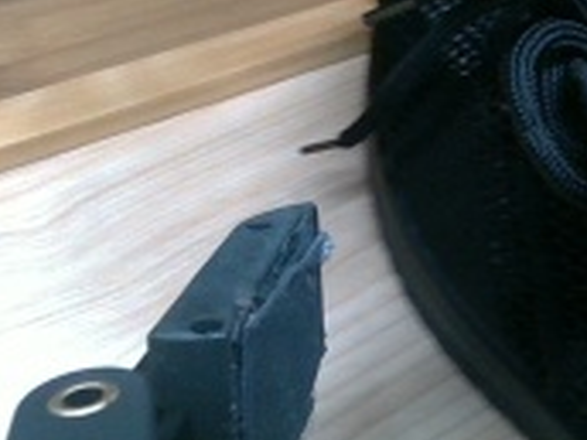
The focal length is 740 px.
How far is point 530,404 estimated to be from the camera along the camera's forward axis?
0.16 metres

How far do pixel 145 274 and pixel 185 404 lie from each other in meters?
0.15

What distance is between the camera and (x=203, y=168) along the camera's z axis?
24.2cm

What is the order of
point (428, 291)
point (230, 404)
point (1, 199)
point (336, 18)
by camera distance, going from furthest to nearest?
1. point (336, 18)
2. point (1, 199)
3. point (428, 291)
4. point (230, 404)

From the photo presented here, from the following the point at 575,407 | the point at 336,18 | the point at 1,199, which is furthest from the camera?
the point at 336,18

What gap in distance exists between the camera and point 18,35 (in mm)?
279

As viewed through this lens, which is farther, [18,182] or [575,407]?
[18,182]

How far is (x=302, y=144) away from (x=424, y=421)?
101mm

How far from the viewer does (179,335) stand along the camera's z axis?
0.07 meters

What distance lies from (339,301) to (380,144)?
4.6cm

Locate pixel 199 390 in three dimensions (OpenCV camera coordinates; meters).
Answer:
(-0.009, 0.017, 0.076)

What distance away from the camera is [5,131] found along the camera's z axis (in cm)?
24.5

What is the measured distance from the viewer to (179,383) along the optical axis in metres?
0.08

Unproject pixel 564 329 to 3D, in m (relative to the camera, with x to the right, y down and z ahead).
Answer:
(0.058, 0.024, 0.152)

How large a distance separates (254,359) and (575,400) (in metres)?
0.10

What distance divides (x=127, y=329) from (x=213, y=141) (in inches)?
2.72

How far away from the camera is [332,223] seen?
224 millimetres

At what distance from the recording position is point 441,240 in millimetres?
184

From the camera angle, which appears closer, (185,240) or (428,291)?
(428,291)

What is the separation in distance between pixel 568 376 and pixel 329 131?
123mm

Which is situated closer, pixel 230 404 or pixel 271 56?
pixel 230 404

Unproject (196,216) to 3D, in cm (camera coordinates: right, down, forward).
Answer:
(-2.7, -0.1, 23.0)

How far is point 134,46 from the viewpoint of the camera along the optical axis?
0.889 feet
